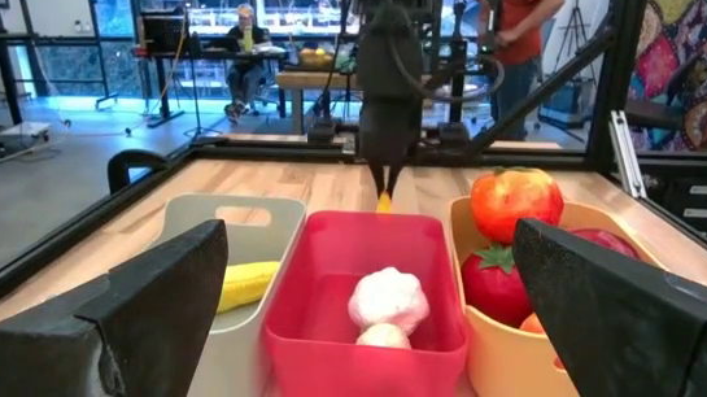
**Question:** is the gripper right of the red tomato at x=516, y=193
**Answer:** no

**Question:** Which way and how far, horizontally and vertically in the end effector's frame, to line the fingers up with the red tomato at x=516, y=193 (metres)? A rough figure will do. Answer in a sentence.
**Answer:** Aligning the claw with the red tomato at x=516, y=193 in gripper coordinates takes 0.14 metres to the right and 0.08 metres down.

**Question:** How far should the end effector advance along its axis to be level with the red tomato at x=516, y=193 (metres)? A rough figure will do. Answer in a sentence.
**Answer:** The forward distance from the fingertips along the approach axis to the red tomato at x=516, y=193 is 0.21 metres.

